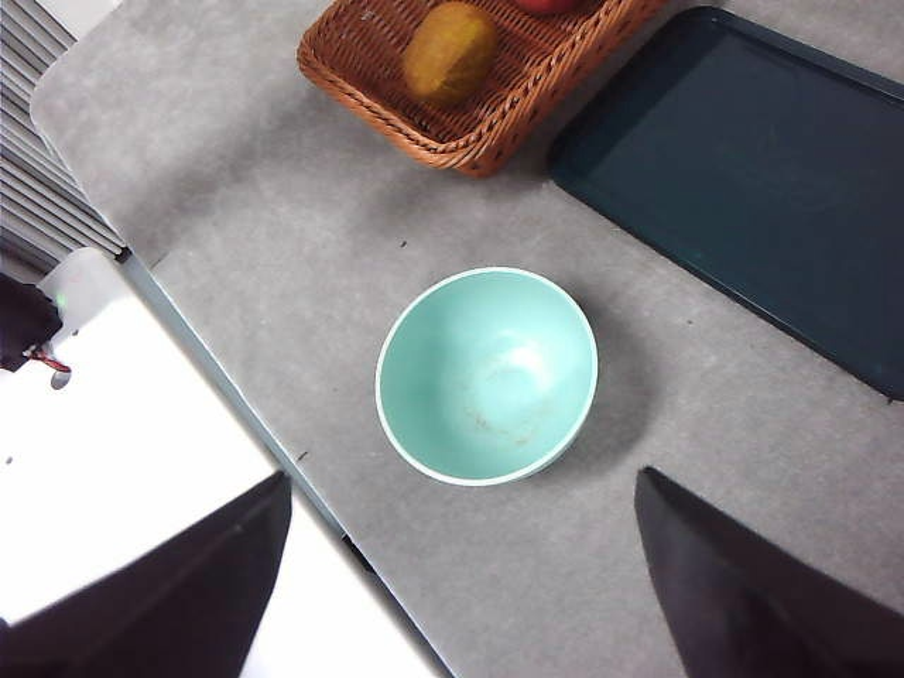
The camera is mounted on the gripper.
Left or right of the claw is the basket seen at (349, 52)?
left

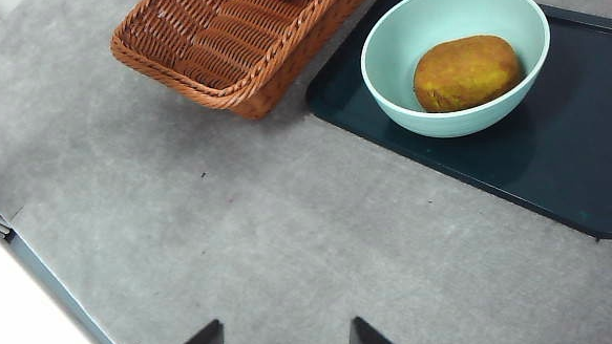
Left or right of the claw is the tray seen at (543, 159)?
right

